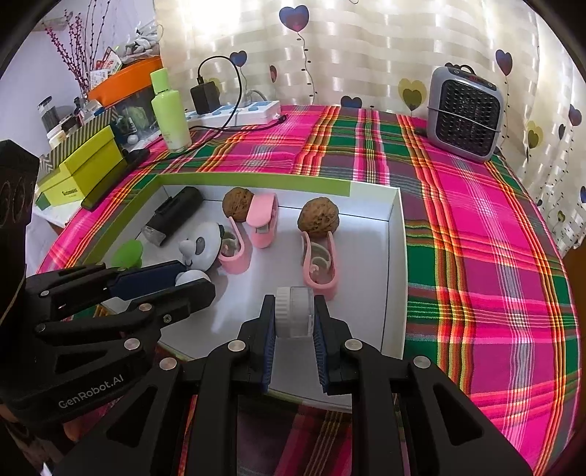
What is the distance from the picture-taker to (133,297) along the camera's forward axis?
0.119 m

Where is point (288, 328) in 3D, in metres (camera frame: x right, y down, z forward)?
(-0.002, 0.040, 0.104)

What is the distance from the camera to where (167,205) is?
188mm

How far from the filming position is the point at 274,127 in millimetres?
336

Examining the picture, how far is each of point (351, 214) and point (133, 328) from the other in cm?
16.9

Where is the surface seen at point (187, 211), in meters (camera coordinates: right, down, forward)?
(-0.099, -0.033, 0.197)

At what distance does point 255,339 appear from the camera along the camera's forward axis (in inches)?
3.26

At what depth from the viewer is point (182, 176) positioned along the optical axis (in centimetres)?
20.1

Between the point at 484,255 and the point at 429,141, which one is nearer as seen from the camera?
the point at 484,255

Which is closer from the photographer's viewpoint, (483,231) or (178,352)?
(178,352)

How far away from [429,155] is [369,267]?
8.58 inches

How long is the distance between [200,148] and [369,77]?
14.34 inches

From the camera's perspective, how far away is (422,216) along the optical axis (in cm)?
17.7

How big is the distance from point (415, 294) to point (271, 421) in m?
0.119

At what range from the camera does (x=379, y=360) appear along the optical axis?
0.222ft

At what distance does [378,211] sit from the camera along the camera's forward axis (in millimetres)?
171

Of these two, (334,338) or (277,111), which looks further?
(277,111)

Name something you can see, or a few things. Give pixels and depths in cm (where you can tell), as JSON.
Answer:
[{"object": "black case", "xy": [174, 214], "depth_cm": 18.5}, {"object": "charger", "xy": [234, 110], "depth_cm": 33.2}, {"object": "green-rimmed white box", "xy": [394, 234]}, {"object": "panda toy", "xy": [203, 244], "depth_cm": 14.6}, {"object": "grey mini heater", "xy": [465, 119], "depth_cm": 20.2}, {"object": "green-capped jar", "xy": [127, 253], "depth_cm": 14.1}]
